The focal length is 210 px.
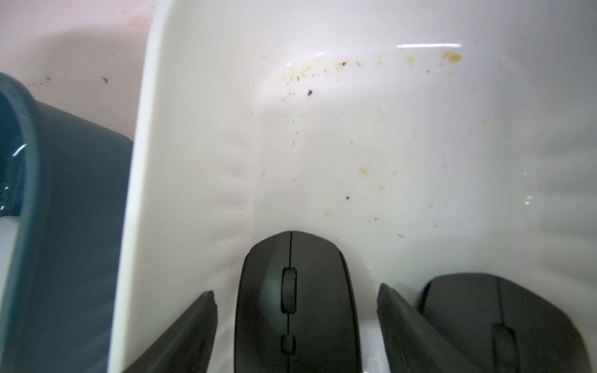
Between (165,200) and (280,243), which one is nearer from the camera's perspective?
(165,200)

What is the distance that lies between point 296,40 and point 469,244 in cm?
12.9

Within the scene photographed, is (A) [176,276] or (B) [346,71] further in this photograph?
(B) [346,71]

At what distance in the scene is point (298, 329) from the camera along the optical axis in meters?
0.09

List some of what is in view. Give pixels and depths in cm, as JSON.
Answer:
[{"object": "black mouse", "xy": [293, 323], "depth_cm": 9.0}]

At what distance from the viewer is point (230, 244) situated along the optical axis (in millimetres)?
113

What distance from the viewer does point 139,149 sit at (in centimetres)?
7.1

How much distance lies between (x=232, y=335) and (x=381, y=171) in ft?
0.37

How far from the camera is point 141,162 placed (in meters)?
0.07

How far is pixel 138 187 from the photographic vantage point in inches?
2.76

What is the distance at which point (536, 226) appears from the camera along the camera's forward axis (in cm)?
8.9

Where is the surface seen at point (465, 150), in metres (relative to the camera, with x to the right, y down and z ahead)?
(0.083, -0.014, 0.102)

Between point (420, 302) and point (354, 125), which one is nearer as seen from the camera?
point (420, 302)

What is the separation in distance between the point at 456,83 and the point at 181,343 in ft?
0.52

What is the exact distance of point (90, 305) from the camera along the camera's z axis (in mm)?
101

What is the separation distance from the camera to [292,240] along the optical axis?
0.10 metres

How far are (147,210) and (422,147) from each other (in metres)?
0.12

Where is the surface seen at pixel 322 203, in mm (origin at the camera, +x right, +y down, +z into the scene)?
(15, 11, 115)
